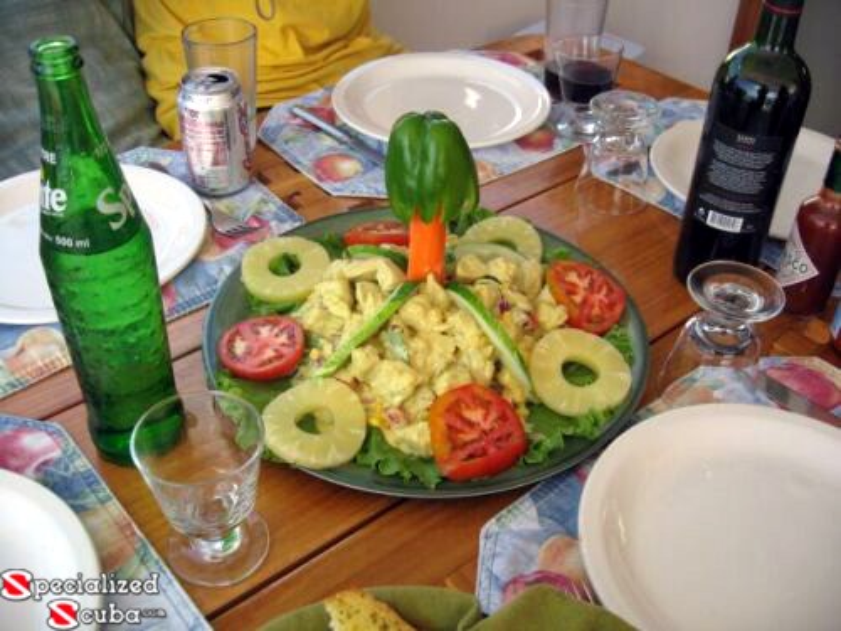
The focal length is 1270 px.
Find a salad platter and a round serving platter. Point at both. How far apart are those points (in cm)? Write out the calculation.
Salad platter: at (431, 381), depth ≈ 100.0 cm
Round serving platter: at (394, 485), depth ≈ 94.5 cm
Offset in the image plane ≈ 8.0 cm
Depth offset = 100.0 - 94.5 = 5.5 cm
Distance = sqrt(offset in the image plane^2 + depth offset^2) = sqrt(8.0^2 + 5.5^2) = 9.7 cm
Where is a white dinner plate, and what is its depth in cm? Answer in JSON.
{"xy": [444, 91], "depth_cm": 154.2}
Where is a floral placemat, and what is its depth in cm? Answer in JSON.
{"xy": [367, 172], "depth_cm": 135.4}
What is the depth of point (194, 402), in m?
0.94
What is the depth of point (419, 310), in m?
1.01
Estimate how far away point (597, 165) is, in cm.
137.0
